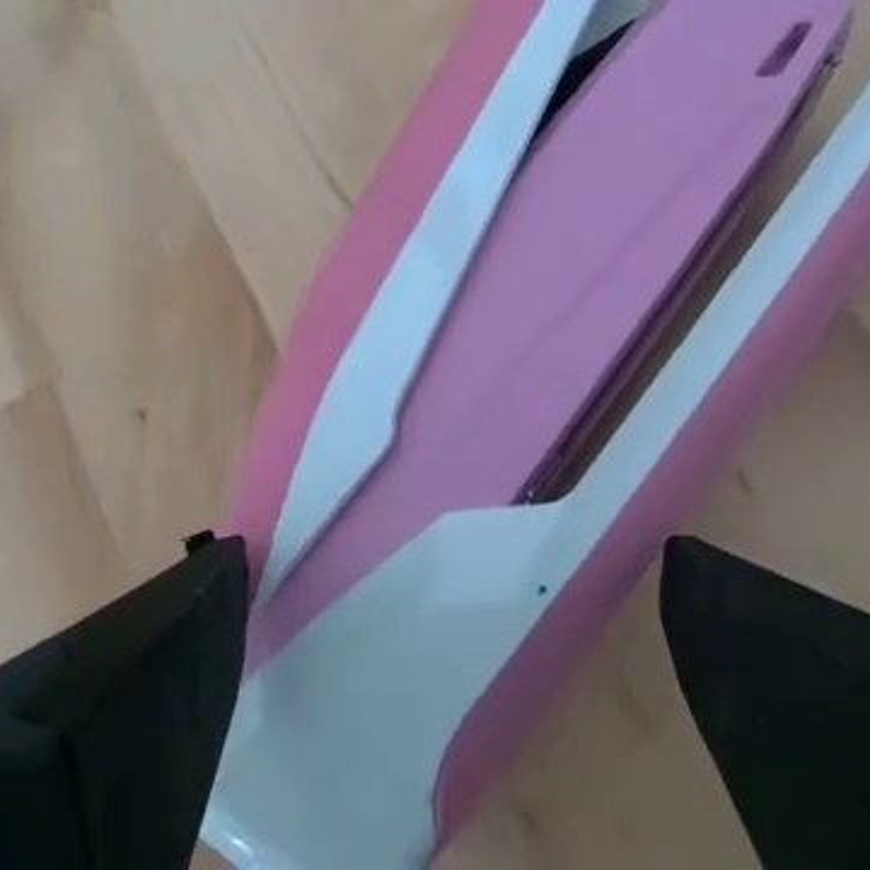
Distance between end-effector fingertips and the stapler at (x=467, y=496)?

approx 13 mm

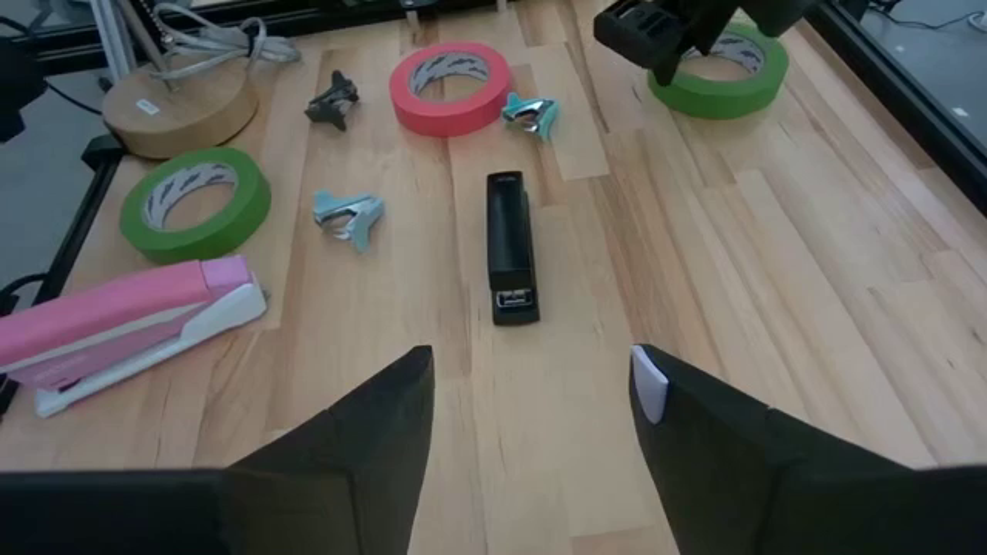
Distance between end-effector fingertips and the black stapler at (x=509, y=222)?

approx 249 mm

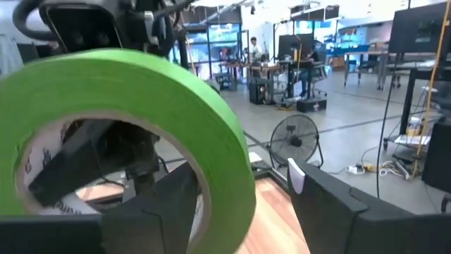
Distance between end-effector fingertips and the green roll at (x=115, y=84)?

approx 66 mm

